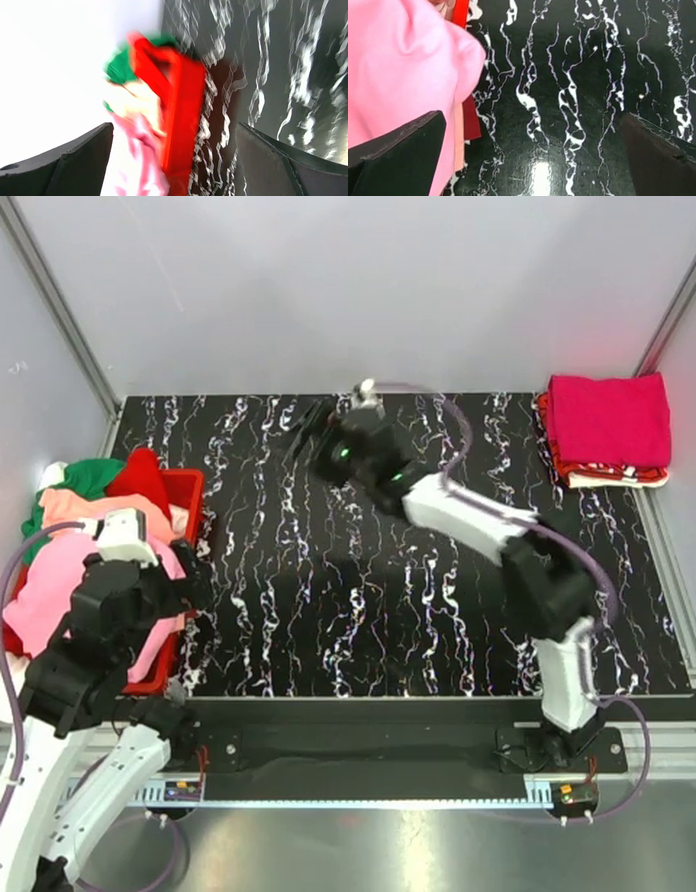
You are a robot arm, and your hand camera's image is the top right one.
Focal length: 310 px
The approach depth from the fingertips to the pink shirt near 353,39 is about 10.1 centimetres.
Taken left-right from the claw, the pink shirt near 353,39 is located 14.4 centimetres to the left.
